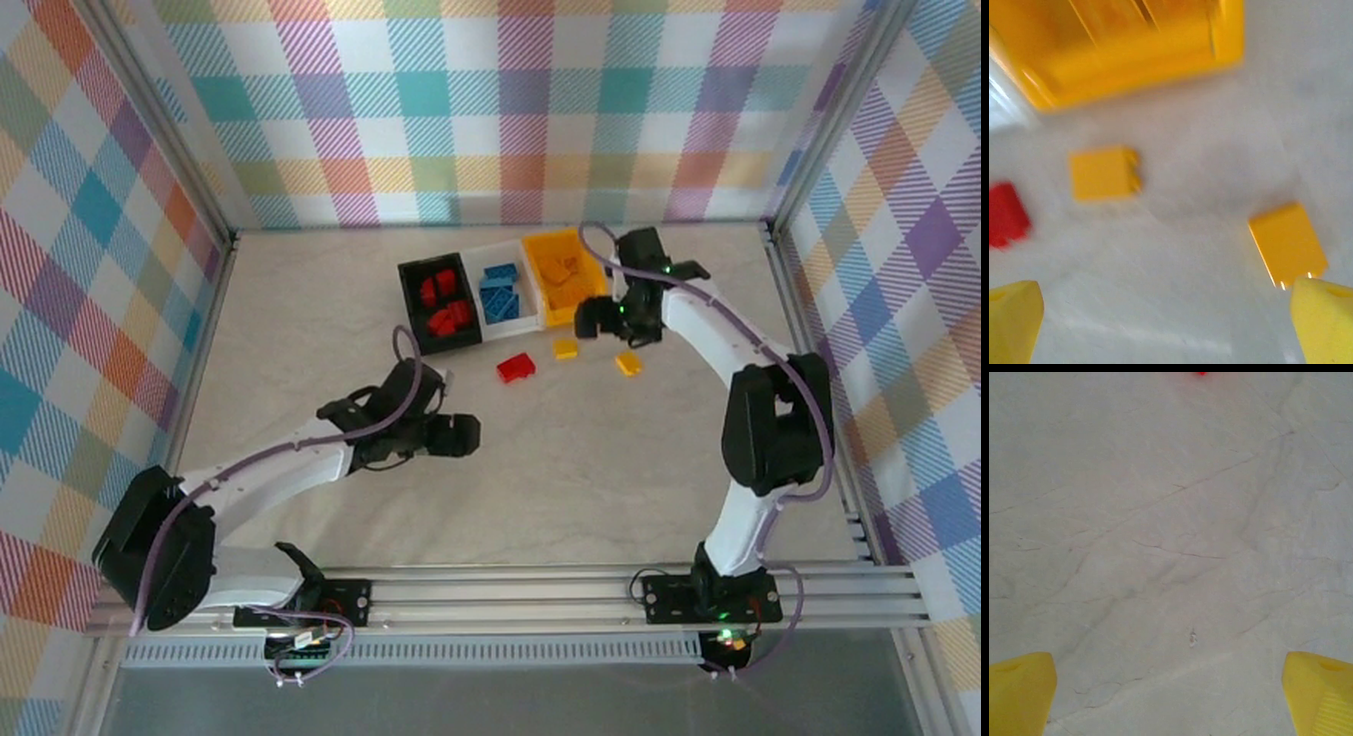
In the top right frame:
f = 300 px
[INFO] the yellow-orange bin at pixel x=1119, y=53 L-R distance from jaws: Left 1 inch
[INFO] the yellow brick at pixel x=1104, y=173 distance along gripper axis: 4 inches
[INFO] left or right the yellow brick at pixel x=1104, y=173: Left
